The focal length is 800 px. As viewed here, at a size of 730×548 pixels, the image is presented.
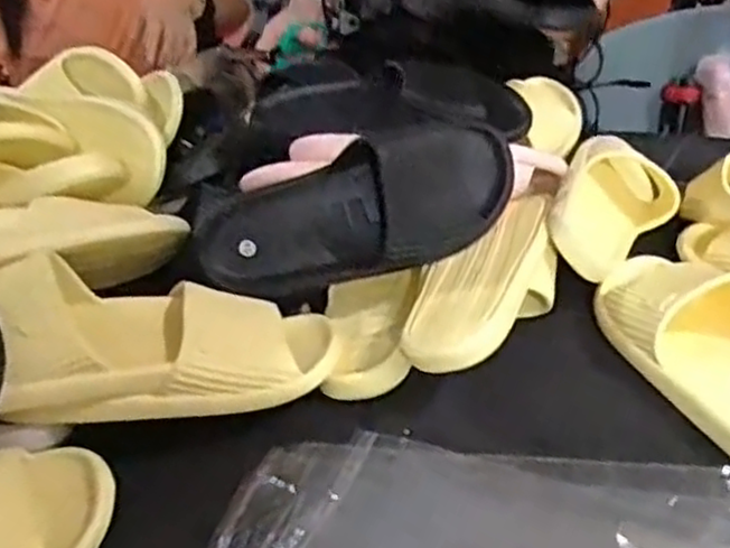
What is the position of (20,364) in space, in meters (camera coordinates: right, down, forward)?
(-0.226, 0.060, 0.540)

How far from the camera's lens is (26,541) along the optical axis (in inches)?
20.08

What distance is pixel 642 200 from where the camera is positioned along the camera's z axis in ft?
2.701

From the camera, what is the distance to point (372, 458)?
22.27 inches

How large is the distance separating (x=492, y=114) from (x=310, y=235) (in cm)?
22.6

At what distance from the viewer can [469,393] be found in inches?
25.85

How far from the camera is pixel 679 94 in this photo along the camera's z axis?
5.194ft

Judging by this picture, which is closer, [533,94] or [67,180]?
[67,180]

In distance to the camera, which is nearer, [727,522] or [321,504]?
[727,522]

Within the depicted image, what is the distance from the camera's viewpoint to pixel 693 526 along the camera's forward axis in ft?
1.566

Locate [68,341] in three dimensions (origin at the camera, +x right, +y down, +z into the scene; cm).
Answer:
(-20.7, 4.7, 57.3)

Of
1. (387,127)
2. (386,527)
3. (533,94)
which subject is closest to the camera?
(386,527)

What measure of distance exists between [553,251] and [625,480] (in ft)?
0.791

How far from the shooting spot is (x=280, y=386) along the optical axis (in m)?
0.615

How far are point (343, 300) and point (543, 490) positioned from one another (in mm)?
292

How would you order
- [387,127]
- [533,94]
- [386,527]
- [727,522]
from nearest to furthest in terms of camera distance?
1. [727,522]
2. [386,527]
3. [387,127]
4. [533,94]

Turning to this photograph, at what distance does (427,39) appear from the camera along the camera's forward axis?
113.0 cm

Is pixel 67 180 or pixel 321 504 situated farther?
pixel 67 180

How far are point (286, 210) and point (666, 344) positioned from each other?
327mm

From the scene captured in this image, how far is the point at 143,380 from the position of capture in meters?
0.573

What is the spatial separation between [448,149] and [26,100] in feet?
1.239

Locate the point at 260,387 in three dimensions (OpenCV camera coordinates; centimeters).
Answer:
(-7.8, 8.6, 60.8)

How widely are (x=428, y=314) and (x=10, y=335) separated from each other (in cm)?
29.6
